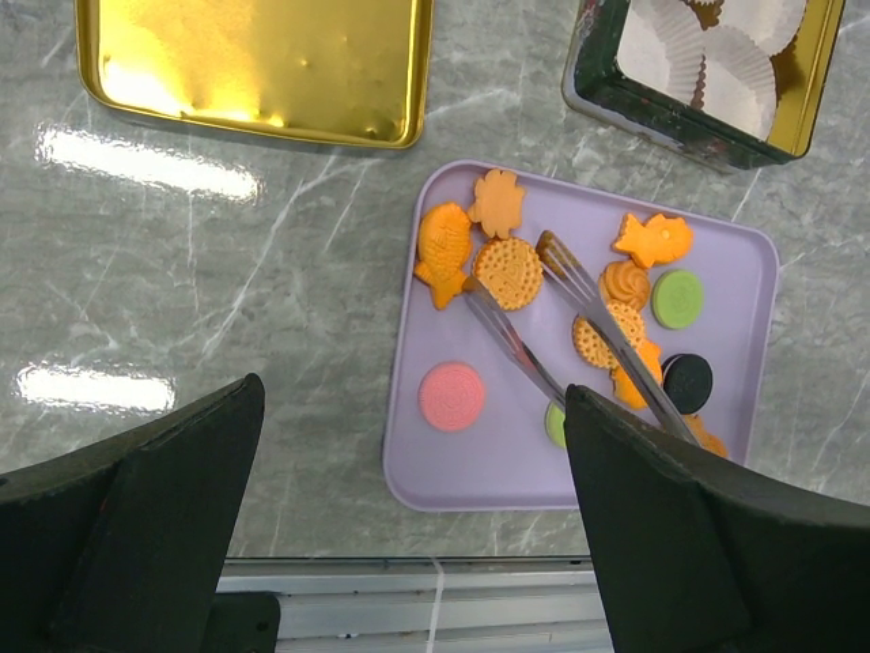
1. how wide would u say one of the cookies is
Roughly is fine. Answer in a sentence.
To grasp one of the cookies, the gripper must open about 48 mm.
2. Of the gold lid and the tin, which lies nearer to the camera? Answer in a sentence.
When the gold lid and the tin are compared by distance to the camera, the closer is the gold lid.
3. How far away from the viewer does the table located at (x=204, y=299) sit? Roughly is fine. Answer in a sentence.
From the viewpoint of this photo, the table is 292 mm away.
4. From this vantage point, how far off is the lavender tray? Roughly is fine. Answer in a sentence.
The lavender tray sits 355 mm from the camera.
